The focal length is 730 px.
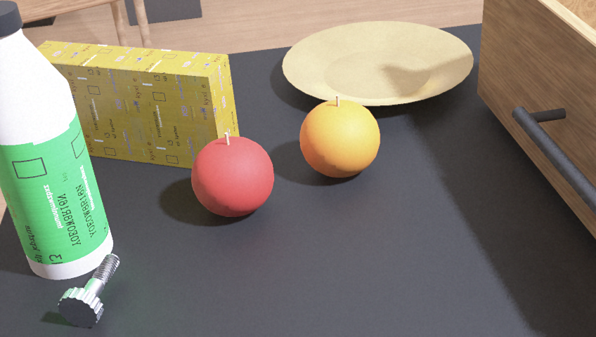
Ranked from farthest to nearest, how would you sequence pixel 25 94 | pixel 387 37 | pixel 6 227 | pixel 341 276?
pixel 387 37 > pixel 6 227 > pixel 341 276 > pixel 25 94

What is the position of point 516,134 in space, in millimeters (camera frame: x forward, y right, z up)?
(621, 187, 29)

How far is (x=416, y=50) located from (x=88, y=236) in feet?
1.393

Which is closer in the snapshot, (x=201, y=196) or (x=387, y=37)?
(x=201, y=196)

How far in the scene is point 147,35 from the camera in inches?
85.42

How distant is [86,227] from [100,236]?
20 mm

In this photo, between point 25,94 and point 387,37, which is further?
point 387,37

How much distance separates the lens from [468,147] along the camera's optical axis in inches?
25.21

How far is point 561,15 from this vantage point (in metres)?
0.517

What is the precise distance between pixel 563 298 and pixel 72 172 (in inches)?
13.45

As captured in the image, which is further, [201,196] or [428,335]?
[201,196]

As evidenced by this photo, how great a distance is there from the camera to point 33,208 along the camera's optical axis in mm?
500

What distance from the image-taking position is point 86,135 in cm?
66.2

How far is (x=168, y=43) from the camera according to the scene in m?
2.867

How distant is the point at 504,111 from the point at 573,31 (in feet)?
0.485

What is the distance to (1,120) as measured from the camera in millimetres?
460

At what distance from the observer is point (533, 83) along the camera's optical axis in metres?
0.573

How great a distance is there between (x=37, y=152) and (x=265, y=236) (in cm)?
17.9

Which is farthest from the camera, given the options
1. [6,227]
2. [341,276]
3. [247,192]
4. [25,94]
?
[6,227]

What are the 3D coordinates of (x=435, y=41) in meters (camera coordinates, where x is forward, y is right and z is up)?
(0.790, 0.149, 0.138)

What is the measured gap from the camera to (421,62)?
774mm

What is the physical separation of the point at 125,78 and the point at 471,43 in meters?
0.400

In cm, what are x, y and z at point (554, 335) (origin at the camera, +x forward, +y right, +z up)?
(45.8, 16.1, -10.5)
